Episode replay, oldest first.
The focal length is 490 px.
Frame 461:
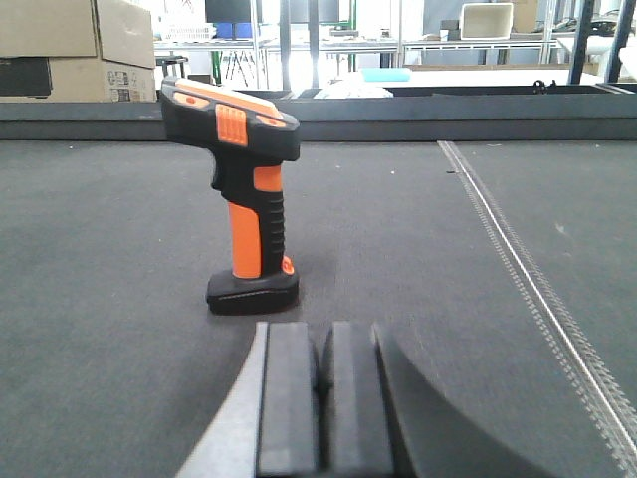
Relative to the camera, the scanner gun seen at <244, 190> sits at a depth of 38.3 centimeters.
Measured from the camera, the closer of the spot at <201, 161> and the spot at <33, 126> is the spot at <201, 161>.
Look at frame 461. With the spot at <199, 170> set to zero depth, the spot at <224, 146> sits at -46.8 centimeters.
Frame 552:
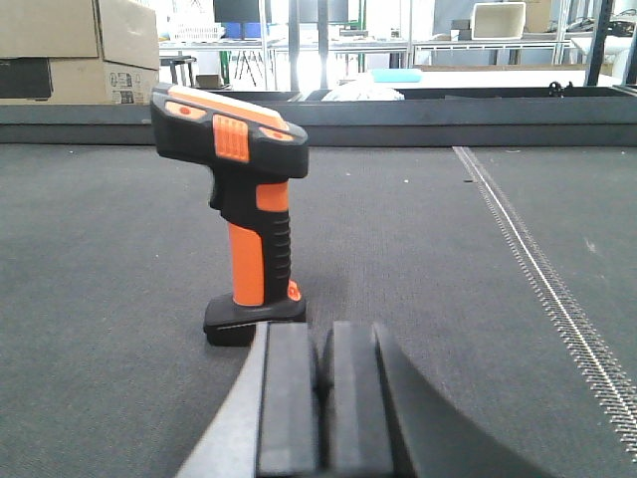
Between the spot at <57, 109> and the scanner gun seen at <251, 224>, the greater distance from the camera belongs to the spot at <57, 109>.
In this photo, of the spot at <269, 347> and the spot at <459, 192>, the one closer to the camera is the spot at <269, 347>.
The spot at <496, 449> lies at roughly 7.3 centimeters from the camera.
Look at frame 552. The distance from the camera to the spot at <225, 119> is 30.8 centimeters.
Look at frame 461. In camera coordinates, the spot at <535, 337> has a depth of 37.5 centimeters.
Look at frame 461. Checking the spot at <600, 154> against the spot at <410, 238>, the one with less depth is the spot at <410, 238>.
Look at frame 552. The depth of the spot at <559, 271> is 46.7 centimeters.
